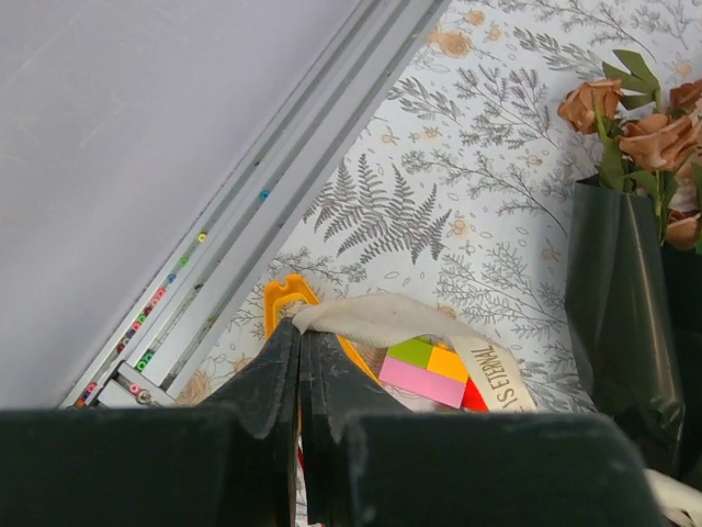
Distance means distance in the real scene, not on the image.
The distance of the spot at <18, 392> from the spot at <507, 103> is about 20 inches.
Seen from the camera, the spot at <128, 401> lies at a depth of 16 inches.
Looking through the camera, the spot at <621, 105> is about 16 inches away.
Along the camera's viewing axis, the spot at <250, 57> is 16 inches out.
